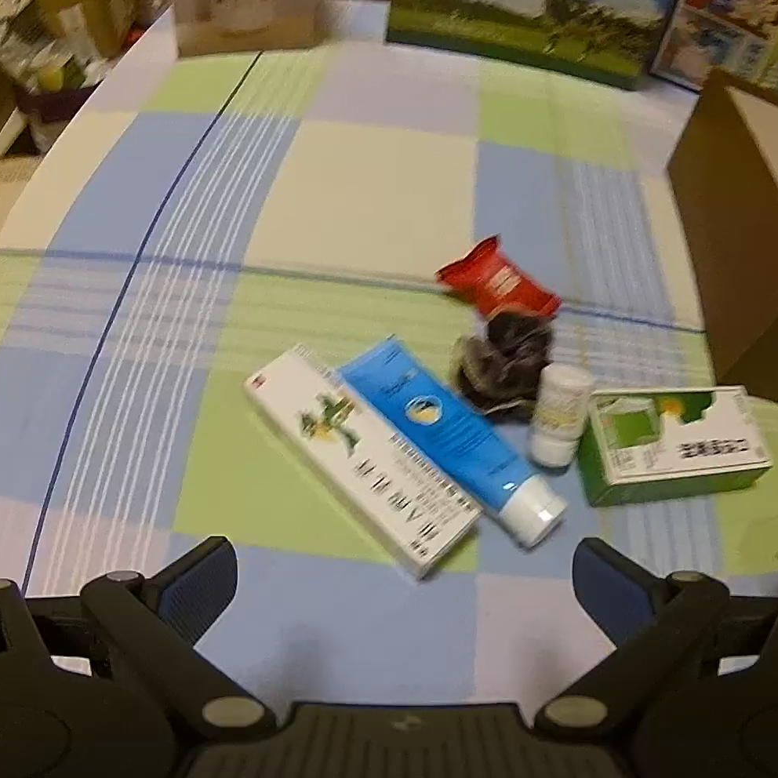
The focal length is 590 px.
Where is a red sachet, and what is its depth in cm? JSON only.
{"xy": [499, 282], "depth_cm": 34.1}
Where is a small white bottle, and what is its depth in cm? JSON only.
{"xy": [561, 416], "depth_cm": 28.2}
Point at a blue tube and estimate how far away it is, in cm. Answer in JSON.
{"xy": [452, 435], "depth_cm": 29.6}
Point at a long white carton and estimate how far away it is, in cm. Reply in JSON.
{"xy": [361, 463], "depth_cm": 26.5}
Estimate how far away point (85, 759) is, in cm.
4.7
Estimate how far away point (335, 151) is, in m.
0.417
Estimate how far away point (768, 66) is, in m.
0.505
